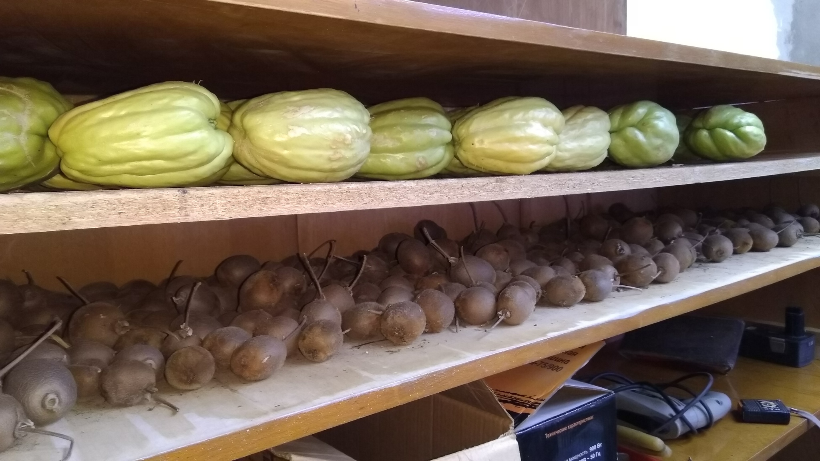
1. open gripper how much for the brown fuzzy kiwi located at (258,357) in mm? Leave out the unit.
35
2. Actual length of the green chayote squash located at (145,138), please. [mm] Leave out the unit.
127
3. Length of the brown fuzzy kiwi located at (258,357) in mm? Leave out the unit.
49
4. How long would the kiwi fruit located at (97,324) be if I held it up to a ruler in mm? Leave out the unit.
51
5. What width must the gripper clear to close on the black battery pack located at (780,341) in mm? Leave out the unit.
92
